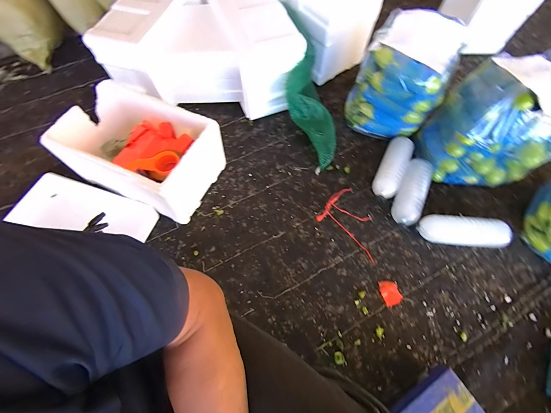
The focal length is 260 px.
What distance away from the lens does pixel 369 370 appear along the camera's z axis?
0.707 m

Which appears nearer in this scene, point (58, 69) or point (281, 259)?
point (281, 259)

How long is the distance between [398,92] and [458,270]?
580 mm

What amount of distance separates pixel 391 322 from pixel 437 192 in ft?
1.525

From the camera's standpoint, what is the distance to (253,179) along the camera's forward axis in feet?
3.203

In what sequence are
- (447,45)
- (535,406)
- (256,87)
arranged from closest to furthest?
(535,406) → (447,45) → (256,87)

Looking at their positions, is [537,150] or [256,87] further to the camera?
[256,87]

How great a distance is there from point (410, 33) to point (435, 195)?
20.30 inches

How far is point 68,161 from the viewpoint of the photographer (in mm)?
805

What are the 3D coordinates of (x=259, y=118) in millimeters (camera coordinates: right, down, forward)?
(-67, -360, 1078)

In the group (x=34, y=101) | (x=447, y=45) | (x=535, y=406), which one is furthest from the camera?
(x=34, y=101)

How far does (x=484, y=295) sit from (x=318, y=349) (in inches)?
20.60

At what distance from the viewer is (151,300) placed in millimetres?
262

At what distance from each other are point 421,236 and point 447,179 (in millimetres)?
242

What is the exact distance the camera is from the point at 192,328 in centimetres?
28.8

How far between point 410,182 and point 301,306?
0.532 metres

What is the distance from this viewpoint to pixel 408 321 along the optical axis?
76.1 centimetres

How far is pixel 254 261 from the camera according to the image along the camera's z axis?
2.749 ft

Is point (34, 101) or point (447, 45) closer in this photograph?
point (447, 45)

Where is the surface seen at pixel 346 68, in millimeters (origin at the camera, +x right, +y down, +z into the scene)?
(315, -611, 1169)

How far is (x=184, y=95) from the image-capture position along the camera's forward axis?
1.044 metres

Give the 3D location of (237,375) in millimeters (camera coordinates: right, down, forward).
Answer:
(-42, 190, 295)

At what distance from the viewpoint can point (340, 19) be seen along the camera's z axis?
940 millimetres
